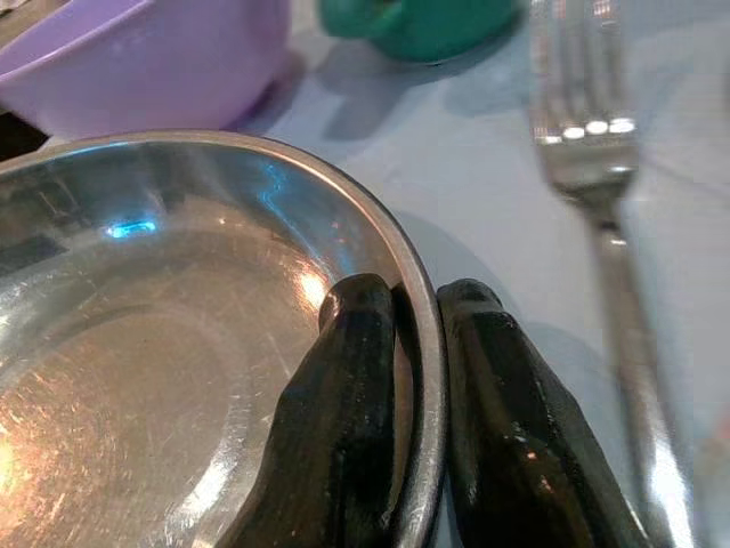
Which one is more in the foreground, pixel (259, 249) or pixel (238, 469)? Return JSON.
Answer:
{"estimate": "pixel (238, 469)"}
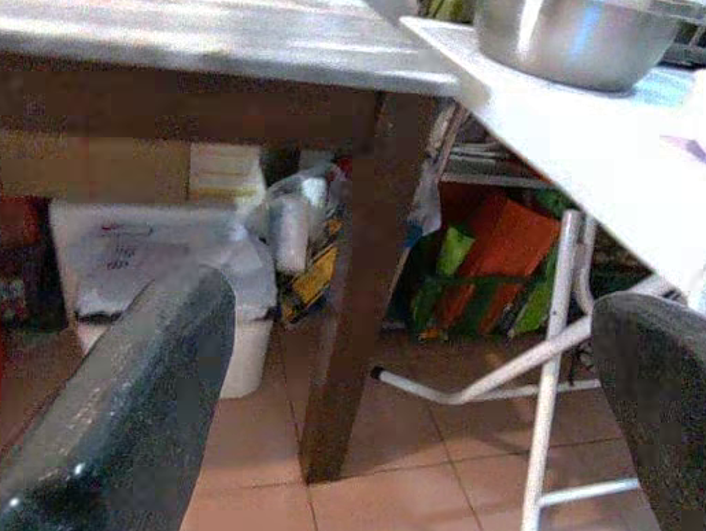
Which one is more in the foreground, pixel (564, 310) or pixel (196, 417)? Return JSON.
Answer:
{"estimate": "pixel (196, 417)"}
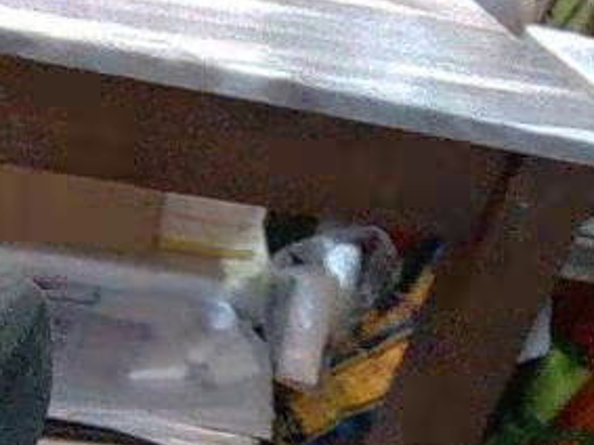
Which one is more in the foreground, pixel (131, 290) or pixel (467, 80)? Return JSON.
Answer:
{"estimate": "pixel (467, 80)"}
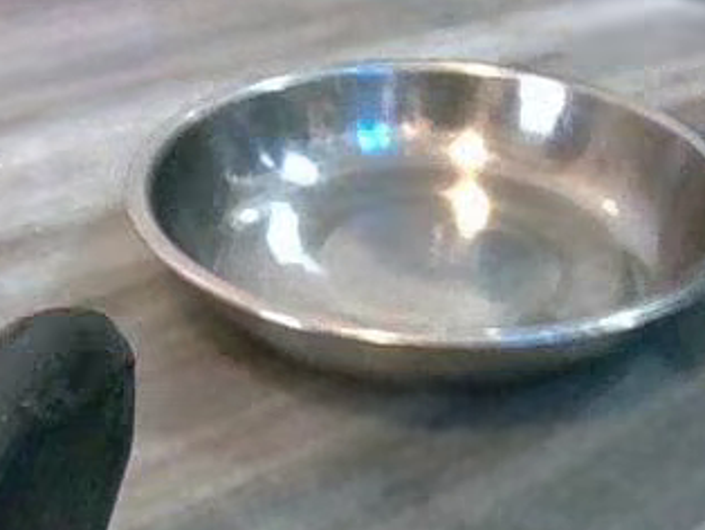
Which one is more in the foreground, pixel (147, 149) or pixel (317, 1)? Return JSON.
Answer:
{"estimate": "pixel (147, 149)"}
